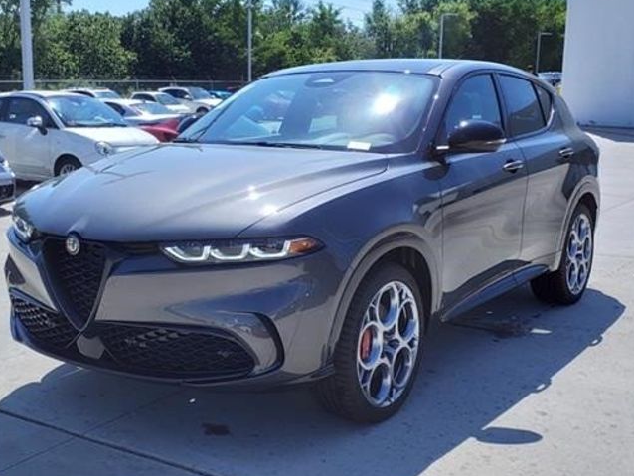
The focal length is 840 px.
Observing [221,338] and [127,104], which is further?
[127,104]

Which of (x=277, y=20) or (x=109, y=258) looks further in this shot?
(x=277, y=20)

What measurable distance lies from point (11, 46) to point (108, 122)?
1242 inches

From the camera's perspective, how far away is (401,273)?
4.01 meters

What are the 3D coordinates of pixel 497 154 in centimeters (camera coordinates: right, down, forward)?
(105, -49, 495)

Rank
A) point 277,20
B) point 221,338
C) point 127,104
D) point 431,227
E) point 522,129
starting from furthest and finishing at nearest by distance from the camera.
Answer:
point 277,20 > point 127,104 > point 522,129 > point 431,227 > point 221,338

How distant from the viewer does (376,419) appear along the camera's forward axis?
12.9 feet

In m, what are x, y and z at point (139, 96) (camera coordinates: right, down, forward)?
(-6.37, -5.06, 30.17)

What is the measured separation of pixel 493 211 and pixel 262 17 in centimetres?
5767

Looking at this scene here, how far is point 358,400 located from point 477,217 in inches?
53.9

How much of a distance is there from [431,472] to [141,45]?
48919 mm

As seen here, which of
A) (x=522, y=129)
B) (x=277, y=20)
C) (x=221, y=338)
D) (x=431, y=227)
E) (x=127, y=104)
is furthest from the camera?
(x=277, y=20)

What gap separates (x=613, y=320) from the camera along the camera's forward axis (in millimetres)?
5792

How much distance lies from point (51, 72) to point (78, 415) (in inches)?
1648

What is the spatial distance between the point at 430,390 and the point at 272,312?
1406 millimetres

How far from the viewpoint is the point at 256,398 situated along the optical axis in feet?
14.2

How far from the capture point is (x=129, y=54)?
47.3 m

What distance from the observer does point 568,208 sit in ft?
19.1

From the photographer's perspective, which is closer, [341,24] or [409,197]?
[409,197]

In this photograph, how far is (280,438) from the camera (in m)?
3.87

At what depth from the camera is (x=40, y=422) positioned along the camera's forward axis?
409 cm

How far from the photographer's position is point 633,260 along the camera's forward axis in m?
7.79

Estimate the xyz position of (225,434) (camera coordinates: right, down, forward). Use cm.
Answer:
(-43, 92, 391)
